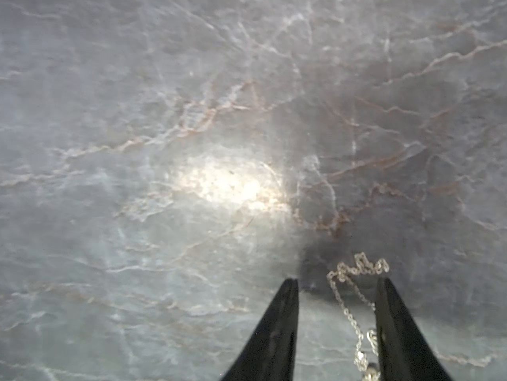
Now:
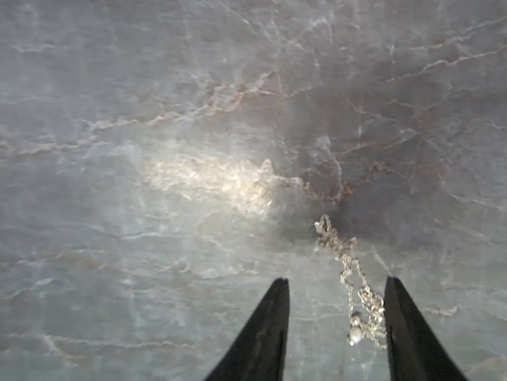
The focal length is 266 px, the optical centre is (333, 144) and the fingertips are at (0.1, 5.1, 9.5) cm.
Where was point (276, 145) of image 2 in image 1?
[257, 168]
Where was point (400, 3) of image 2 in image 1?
out of view
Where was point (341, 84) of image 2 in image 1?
[327, 92]
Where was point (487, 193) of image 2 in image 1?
out of view
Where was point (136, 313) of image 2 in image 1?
[128, 349]
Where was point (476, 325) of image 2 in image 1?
out of view
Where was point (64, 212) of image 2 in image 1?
[48, 244]
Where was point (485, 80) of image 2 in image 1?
out of view
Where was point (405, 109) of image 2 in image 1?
[409, 117]
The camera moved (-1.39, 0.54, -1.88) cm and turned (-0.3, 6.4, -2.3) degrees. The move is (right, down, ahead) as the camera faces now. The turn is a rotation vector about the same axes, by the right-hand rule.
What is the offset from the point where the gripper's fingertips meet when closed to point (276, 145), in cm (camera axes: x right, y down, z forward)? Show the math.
In image 1: (257, 168)
Lens distortion: small
With the camera's turn undone = (257, 168) rotated by (0.3, -6.4, 2.3) degrees = (223, 164)
Disparity in x = 223 - 276 = -53 px
Pixels from centre = 223 - 333 = -110 px
Depth = (focal length · move right - pixels from centre · move ahead) / disparity = (266 · (-1.39) - (-110) · (-1.88)) / (-53) = (-369.74 - 206.8) / (-53) = -576.54 / (-53) = 10.9 cm
Right of the camera = (x - centre x) · depth / focal length = (276 - 333) · 10.9 / 266 = -2.3 cm
Down from the camera = (y - centre y) · depth / focal length = (145 - 144) · 10.9 / 266 = 0.0 cm
From the fingertips = (right, down, depth) - fingertips = (-2.3, 0.0, 10.9) - (0.1, 5.1, 9.5) = (-2.4, -5.1, 1.4) cm
Between the fingers? no
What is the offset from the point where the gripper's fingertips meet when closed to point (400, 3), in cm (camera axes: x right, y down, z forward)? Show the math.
In image 1: out of view, so can't triangulate
Depth ≈ 9.6 cm
Right of the camera ≈ 2.4 cm
Down from the camera ≈ -4.7 cm
From the fingertips = (right, down, depth) - fingertips = (2.4, -4.7, 9.6) - (0.1, 5.1, 9.5) = (2.3, -9.8, 0.1) cm
Between the fingers? no
